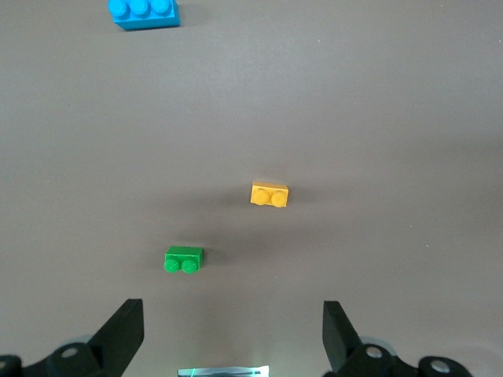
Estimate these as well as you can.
After rotating the photo 90 degrees clockwise, is the green brick at (185, 258) higher or lower than the yellow block at (266, 194)?
A: higher
B: lower
A
Cropping slivers off the image's lower edge, which object is lost sooner, the green brick at (185, 258) or the yellow block at (266, 194)?
A: the green brick
B: the yellow block
A
Looking through the camera, which side of the yellow block at (266, 194) does the green brick at (185, 258) sit on, right or left?
A: right
B: left
B
